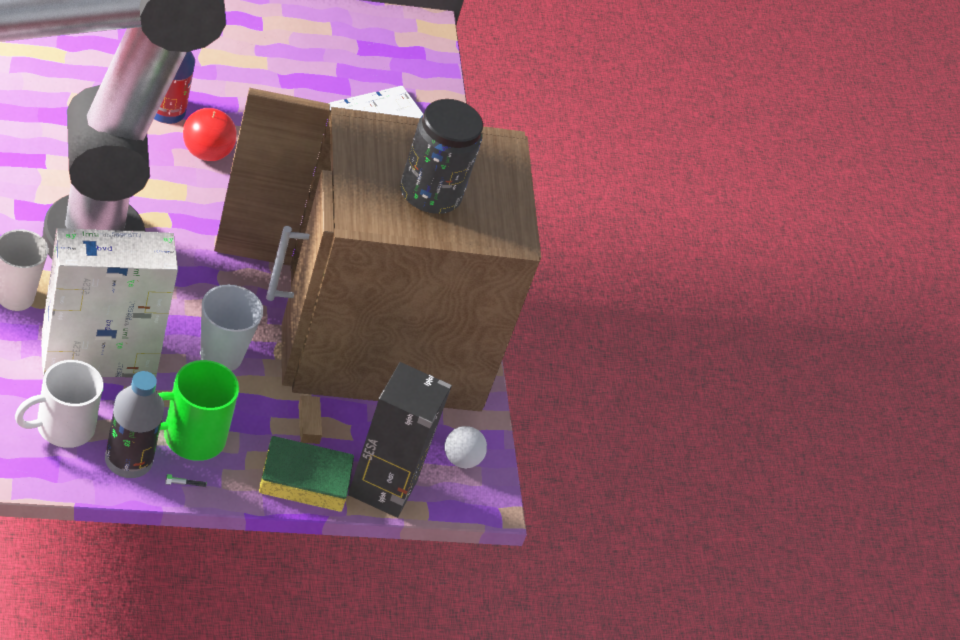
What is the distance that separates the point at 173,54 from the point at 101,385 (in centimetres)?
43.3

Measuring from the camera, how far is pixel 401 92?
3.396m

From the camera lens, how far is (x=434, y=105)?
8.975 feet

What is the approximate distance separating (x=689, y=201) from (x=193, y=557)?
4.622ft

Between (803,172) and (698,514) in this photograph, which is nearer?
(698,514)

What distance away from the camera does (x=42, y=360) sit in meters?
2.892

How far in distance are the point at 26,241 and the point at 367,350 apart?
48.2 cm

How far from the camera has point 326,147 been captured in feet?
9.599

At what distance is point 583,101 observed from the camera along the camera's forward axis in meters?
4.597

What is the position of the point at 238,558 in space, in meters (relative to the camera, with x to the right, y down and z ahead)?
(-0.403, 0.398, 3.622)

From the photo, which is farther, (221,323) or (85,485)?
(221,323)

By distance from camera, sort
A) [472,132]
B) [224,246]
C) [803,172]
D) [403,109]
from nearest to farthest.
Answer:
1. [472,132]
2. [224,246]
3. [403,109]
4. [803,172]

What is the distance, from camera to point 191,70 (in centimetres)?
318.3

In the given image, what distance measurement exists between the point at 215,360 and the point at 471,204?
0.416 meters

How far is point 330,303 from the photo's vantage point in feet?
9.275

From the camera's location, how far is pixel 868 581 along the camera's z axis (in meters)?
3.915

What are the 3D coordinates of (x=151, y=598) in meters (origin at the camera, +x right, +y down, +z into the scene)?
(-0.535, 0.453, 3.530)

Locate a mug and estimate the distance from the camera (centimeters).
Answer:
(200, 410), 276.8 centimeters
